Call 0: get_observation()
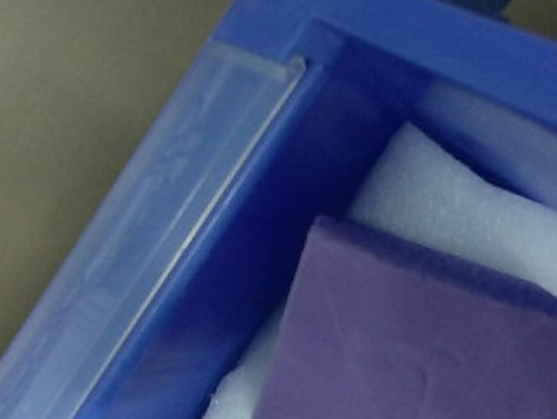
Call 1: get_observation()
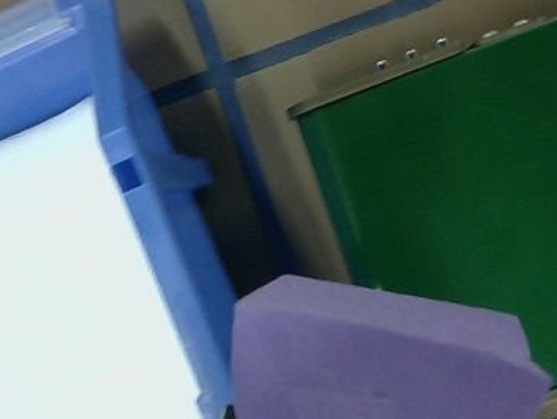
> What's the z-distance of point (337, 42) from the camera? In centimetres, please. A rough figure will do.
About 38 centimeters.
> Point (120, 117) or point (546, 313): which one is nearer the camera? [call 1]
Point (120, 117).
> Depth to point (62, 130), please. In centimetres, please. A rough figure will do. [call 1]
About 36 centimeters.
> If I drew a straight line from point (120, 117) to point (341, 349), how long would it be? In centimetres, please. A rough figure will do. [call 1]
About 16 centimeters.
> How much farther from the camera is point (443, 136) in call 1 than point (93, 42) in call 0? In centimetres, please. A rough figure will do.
8 centimeters.
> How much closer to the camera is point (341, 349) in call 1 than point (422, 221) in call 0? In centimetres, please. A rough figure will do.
6 centimeters.
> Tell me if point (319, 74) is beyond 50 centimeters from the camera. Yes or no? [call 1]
No.
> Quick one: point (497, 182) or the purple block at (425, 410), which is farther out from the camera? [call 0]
Point (497, 182).
